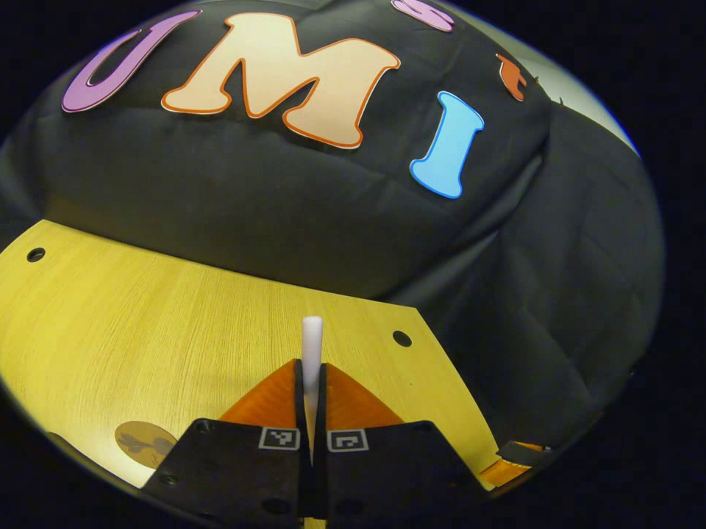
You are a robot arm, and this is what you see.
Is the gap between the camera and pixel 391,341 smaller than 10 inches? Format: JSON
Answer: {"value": false}
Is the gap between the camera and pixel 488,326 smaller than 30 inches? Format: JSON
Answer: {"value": true}
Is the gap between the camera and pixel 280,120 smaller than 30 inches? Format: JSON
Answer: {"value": true}
